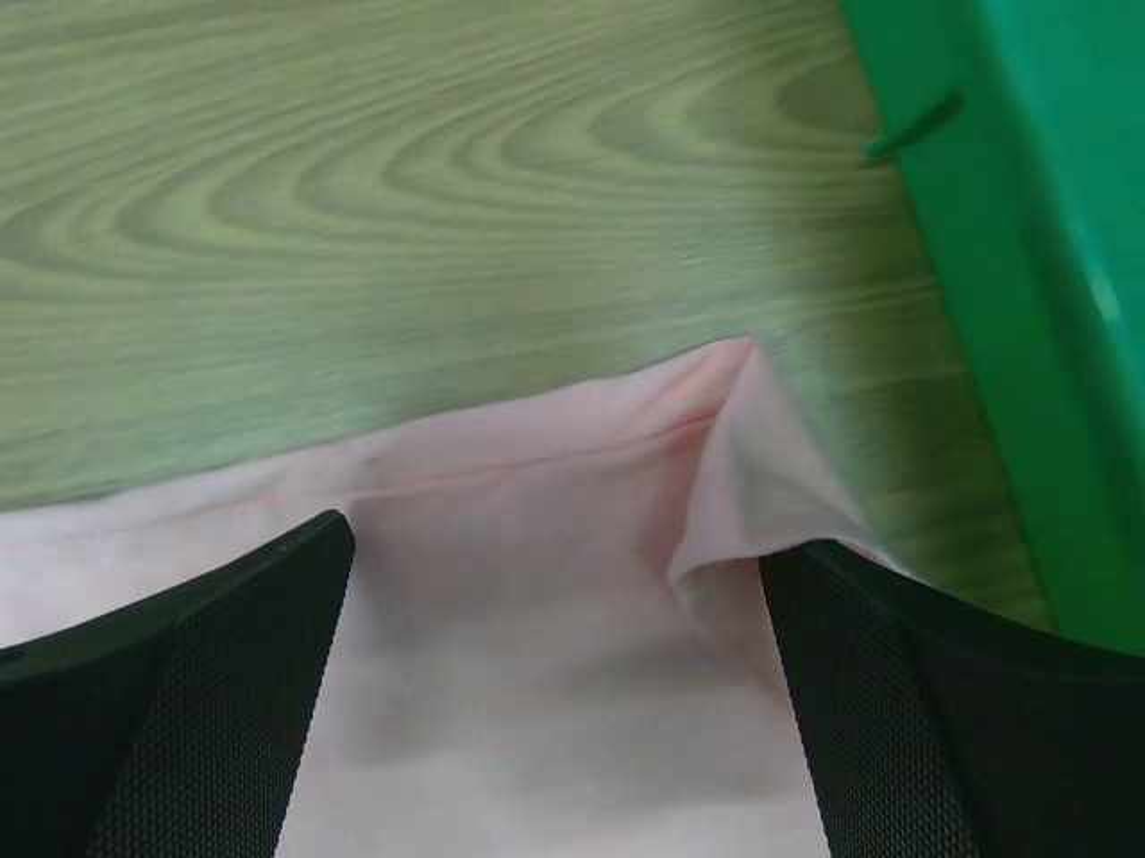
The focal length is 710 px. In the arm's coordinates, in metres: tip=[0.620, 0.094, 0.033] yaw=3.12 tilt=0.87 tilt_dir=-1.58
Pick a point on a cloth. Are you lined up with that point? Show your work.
Cloth: at (555, 683)
Where the gripper would land if lowered vertically: (550, 521)
Gap right in the image ≈ 0.000 m
Gap up in the image ≈ -0.037 m
Image right, in the arm's axes = (cos(yaw), sin(yaw)) = (cos(3.12), sin(3.12)) = (-1.000, 0.022)
Image up, in the arm's axes = (-sin(yaw), cos(yaw)) = (-0.022, -1.000)
Move = gap right × image right + gap up × image up = 0.000 × (-1.000, 0.022) + (-0.037) × (-0.022, -1.000) = (0.001, 0.037) m
New position = tip + move = (0.620, 0.094) + (0.001, 0.037) = (0.621, 0.131) m
Length of the move = √(0.001² + 0.037²) = 0.037 m
Lined up (within 0.02 m)? 0.037 ≥ 0.02, so no
